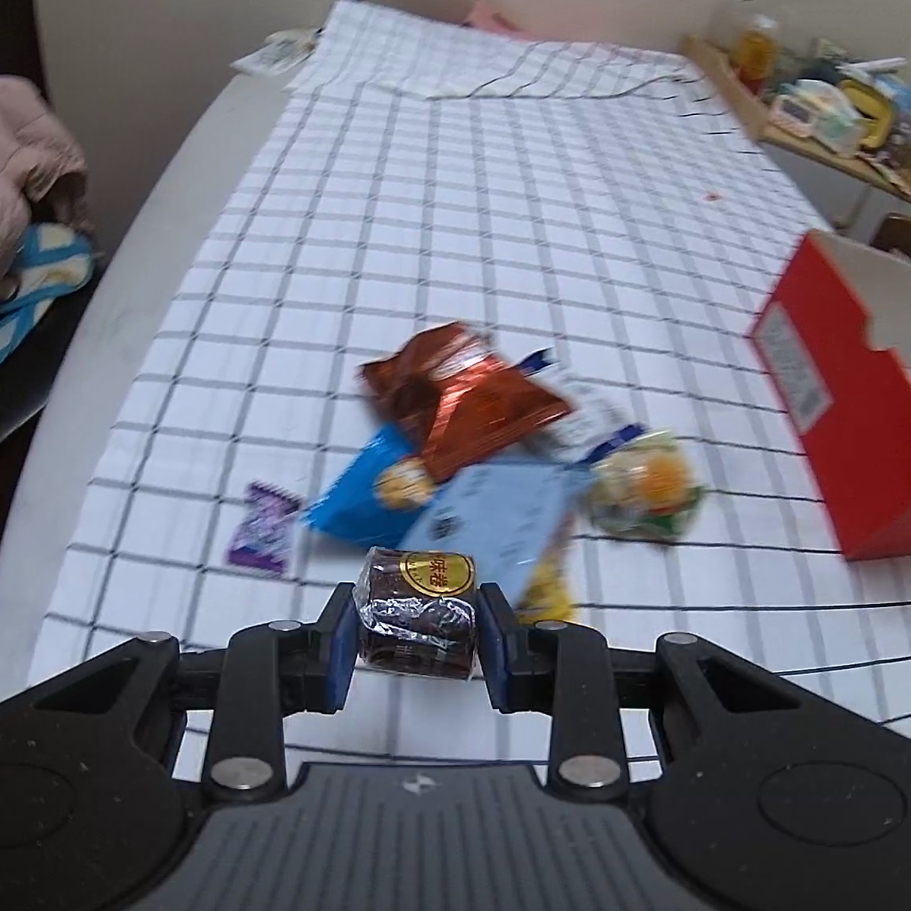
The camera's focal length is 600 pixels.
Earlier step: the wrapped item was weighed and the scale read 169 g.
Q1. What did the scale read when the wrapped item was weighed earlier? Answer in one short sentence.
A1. The scale read 169 g.

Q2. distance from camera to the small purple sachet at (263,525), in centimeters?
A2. approx. 27.3cm

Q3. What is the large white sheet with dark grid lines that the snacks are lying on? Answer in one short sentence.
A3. It is a checked cloth covering the table.

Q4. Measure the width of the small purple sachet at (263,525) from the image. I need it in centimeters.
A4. approx. 2.7cm

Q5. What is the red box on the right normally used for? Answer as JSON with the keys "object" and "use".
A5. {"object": "red box", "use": "holding or packaging items"}

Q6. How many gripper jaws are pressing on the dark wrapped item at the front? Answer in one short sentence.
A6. Two gripper jaws are pressing on it.

